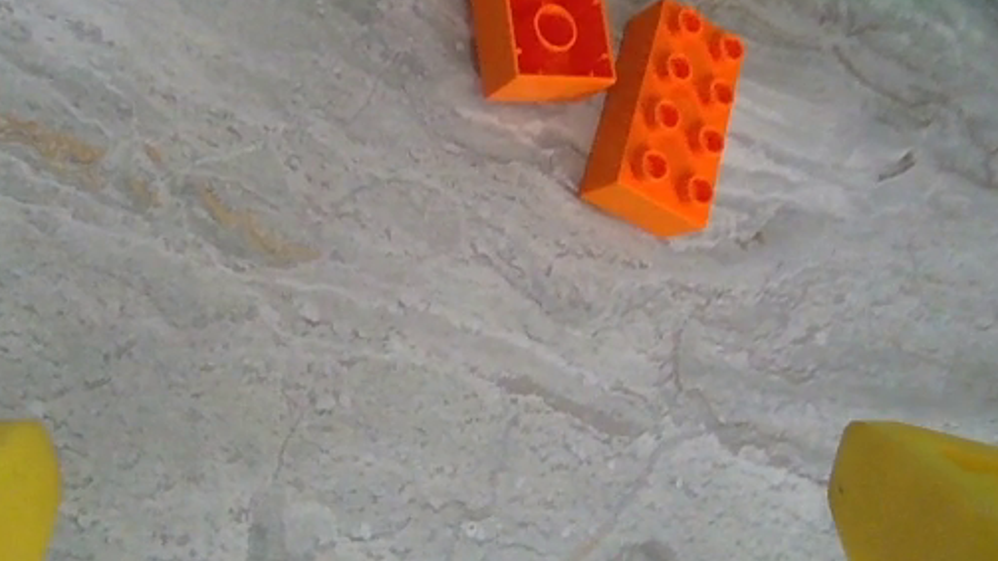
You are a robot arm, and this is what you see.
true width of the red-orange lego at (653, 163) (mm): 35
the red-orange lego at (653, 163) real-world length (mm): 66
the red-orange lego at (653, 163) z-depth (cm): 21.3
